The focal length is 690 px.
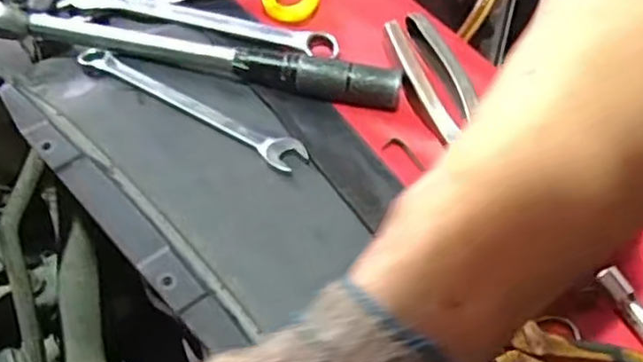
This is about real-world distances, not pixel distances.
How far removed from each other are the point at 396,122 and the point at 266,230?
11.9 centimetres

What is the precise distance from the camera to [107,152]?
16.39 inches

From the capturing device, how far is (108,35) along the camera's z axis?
18.09 inches

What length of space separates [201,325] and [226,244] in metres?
0.049

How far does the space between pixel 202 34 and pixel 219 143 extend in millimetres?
113

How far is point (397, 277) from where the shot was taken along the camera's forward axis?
205 mm

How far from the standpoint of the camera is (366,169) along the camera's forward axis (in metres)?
0.416

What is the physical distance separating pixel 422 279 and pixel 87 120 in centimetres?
29.2

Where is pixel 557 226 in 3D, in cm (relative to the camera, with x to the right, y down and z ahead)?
(7.6, 1.5, 22.1)

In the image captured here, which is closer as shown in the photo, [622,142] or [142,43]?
[622,142]

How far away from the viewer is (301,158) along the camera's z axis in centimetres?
41.9

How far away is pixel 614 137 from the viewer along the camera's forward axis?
22.2cm

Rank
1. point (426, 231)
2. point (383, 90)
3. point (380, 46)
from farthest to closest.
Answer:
1. point (380, 46)
2. point (383, 90)
3. point (426, 231)

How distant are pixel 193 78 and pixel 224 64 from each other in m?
0.023

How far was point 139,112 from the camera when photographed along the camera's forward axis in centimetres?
43.4

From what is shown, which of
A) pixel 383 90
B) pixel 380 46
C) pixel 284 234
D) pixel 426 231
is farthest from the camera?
pixel 380 46

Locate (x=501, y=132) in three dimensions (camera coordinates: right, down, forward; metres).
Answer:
(0.059, -0.016, 0.222)

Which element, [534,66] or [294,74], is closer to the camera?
[534,66]

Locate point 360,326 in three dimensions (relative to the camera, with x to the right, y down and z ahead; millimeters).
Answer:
(11, 42, 199)

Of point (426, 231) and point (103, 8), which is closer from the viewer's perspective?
point (426, 231)

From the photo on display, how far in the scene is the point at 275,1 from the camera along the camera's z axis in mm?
511

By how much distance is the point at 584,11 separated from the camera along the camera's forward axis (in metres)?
0.230
